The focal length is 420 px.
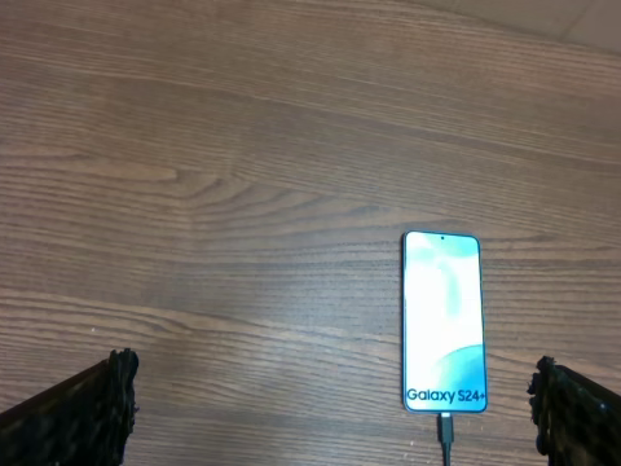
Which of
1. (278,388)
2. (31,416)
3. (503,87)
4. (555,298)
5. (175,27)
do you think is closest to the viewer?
(31,416)

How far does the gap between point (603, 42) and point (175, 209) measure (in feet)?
1.733

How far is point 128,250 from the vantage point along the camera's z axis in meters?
0.361

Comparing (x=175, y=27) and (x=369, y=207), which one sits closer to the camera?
(x=369, y=207)

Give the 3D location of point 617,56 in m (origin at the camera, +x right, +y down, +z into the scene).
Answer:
(0.381, -0.219, 0.491)

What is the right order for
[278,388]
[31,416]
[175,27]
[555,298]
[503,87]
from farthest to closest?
1. [503,87]
2. [175,27]
3. [555,298]
4. [278,388]
5. [31,416]

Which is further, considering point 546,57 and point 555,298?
point 546,57

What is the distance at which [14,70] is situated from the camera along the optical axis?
39.5cm

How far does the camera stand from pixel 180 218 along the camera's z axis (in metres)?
0.374

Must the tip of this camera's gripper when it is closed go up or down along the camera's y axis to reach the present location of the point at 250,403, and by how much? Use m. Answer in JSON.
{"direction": "down", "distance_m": 0.102}

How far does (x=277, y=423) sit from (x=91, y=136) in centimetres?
29.5

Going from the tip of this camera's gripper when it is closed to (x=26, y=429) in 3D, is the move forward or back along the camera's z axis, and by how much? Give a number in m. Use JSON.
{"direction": "back", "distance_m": 0.026}

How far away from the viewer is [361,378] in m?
0.353

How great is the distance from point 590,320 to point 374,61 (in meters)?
0.342

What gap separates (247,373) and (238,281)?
0.248 feet

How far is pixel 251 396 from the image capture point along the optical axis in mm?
340

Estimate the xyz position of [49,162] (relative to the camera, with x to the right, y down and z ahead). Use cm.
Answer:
(-22.3, -6.1, 37.5)

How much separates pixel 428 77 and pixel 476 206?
0.152 meters

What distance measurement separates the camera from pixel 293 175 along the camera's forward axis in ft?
1.302

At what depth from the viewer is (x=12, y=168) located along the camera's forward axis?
1.212 ft

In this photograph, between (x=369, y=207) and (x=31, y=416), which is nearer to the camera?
(x=31, y=416)

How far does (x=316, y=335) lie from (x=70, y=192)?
242mm

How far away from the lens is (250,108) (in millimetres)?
411

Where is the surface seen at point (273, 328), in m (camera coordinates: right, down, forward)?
(-0.030, 0.080, 0.356)

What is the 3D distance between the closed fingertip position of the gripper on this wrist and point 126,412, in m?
0.048

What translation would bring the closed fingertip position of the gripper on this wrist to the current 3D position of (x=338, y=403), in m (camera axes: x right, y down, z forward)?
(0.018, 0.106, 0.250)

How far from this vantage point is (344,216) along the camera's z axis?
391mm
